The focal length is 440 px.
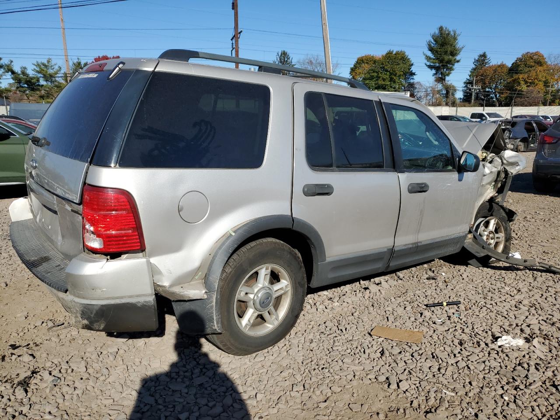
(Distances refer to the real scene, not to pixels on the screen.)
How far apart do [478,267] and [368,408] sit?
308 centimetres

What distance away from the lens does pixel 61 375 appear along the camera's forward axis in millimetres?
2877

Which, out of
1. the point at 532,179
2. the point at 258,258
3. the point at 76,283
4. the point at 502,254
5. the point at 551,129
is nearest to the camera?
the point at 76,283

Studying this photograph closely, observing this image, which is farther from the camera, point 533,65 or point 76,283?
point 533,65

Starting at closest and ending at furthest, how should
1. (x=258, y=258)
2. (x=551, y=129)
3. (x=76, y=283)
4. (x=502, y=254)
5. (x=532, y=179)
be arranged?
(x=76, y=283)
(x=258, y=258)
(x=502, y=254)
(x=551, y=129)
(x=532, y=179)

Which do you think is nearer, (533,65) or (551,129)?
(551,129)

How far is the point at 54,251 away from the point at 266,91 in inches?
72.5

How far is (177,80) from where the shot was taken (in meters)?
2.70

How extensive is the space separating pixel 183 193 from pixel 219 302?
734 millimetres

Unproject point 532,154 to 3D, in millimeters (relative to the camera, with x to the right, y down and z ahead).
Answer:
(11108, -2437, 19234)

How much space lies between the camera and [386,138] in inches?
149

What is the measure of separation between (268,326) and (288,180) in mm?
1077

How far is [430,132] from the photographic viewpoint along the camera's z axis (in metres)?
4.24

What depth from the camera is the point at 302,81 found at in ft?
10.8

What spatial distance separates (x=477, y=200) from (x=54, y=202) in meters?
4.12

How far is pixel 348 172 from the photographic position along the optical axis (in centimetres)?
344

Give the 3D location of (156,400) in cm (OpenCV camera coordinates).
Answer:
(-75, 117, 268)

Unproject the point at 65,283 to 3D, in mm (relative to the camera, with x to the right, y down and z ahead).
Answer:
(-1298, 443, 2643)

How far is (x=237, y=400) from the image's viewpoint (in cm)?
270

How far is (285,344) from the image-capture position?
3.35 metres

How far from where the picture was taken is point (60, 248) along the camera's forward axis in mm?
2896

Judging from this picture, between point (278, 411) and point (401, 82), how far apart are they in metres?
82.6

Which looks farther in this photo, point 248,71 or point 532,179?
point 532,179
